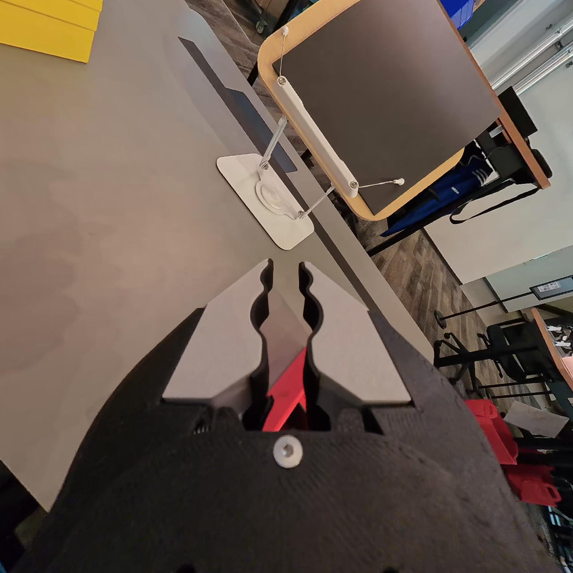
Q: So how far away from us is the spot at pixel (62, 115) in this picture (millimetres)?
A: 312 millimetres
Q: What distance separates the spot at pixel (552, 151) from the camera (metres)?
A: 3.126 metres
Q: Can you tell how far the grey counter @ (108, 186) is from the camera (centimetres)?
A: 31.4 centimetres
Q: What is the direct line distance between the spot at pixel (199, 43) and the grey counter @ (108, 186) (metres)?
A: 0.578 metres
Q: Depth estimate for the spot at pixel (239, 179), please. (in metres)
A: 0.488 metres
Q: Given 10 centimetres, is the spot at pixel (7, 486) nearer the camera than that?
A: no
